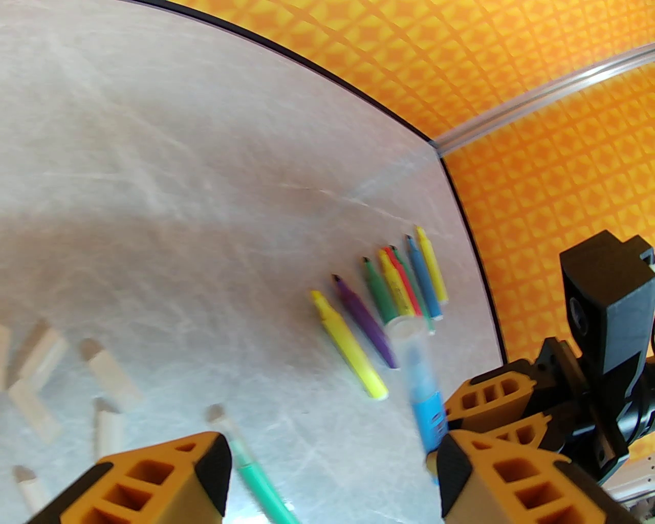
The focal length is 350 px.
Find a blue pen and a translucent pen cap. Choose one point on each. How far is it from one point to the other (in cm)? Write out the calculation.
Blue pen: at (417, 259), depth ≈ 45.2 cm
Translucent pen cap: at (408, 333), depth ≈ 12.3 cm
Offset in the image plane ≈ 10.2 cm
Depth offset = 45.2 - 12.3 = 32.9 cm
Total distance = √(offset in the image plane² + depth offset²) = √(10.2² + 32.9²) = 34.4 cm
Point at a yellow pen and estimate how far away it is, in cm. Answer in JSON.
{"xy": [333, 321], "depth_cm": 29.6}
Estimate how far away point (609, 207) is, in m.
0.533
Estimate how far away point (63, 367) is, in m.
0.141
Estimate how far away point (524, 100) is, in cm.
62.7
